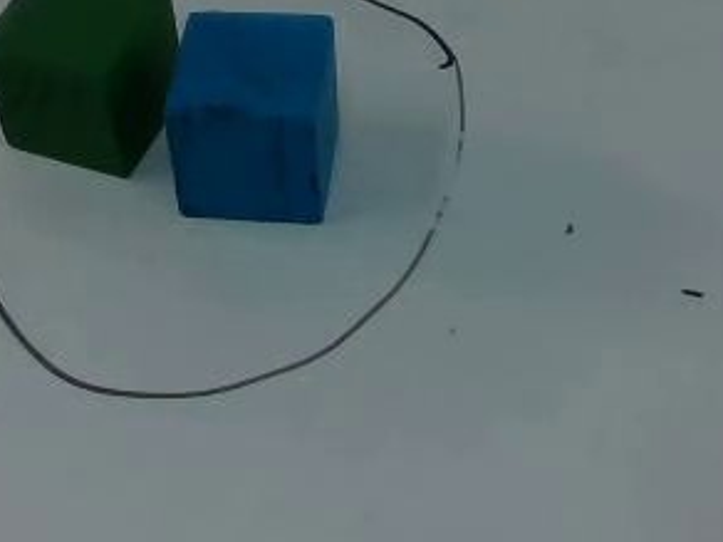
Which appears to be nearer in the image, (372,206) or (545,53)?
(372,206)

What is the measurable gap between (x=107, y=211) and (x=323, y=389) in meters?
0.106

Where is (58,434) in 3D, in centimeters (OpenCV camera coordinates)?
(-9.0, 4.9, 44.5)

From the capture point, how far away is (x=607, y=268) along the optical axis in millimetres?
480

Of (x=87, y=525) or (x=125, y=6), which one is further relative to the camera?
(x=125, y=6)

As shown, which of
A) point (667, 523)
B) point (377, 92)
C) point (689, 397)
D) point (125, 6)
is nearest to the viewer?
point (667, 523)

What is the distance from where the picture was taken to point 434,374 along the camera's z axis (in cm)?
45.5

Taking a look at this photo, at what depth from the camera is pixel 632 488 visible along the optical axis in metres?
0.427

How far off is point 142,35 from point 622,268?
0.172 metres

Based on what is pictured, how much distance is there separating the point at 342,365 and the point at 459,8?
17.2 centimetres

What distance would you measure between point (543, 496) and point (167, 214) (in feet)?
0.530

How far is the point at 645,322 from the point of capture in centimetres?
46.6

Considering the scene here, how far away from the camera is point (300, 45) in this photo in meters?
0.479

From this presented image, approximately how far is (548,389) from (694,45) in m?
0.164

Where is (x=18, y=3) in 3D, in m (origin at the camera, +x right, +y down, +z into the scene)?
(-0.115, -0.090, 0.501)

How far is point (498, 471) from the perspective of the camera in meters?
0.432

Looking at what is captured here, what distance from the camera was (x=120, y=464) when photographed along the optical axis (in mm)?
437

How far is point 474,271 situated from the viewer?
0.481 metres

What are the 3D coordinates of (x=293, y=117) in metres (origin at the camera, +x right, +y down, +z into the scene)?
(-0.021, -0.047, 0.459)

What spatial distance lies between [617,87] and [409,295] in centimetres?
12.0

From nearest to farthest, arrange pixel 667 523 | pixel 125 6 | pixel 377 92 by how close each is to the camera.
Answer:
pixel 667 523
pixel 125 6
pixel 377 92

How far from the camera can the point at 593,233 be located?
0.490 meters

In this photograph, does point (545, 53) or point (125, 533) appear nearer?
point (125, 533)
